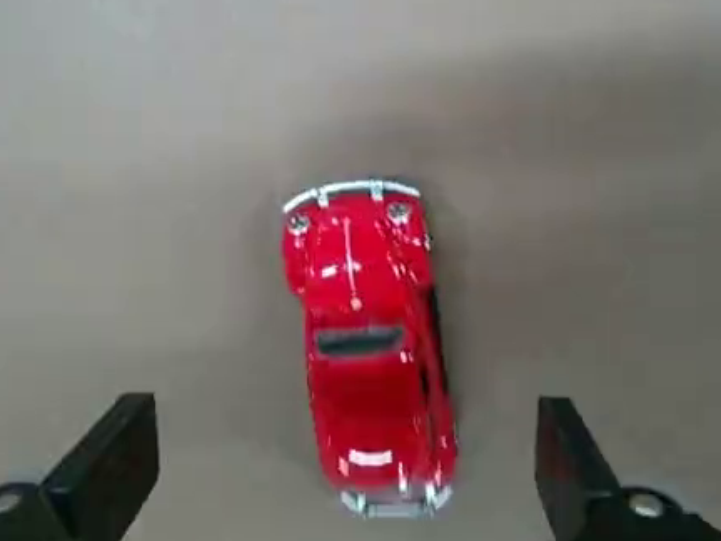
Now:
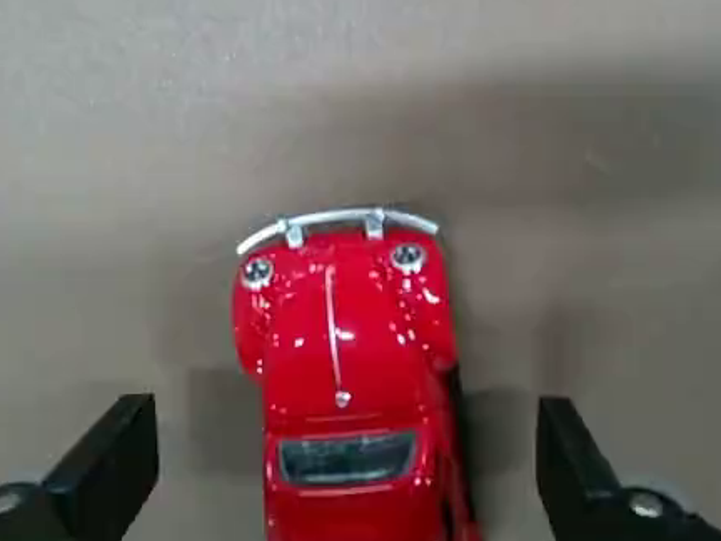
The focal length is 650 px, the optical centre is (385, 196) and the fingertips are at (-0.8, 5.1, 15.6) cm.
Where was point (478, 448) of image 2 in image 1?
[454, 336]
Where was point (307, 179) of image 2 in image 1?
[336, 141]
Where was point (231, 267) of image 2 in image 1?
[278, 219]
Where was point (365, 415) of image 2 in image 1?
[370, 317]
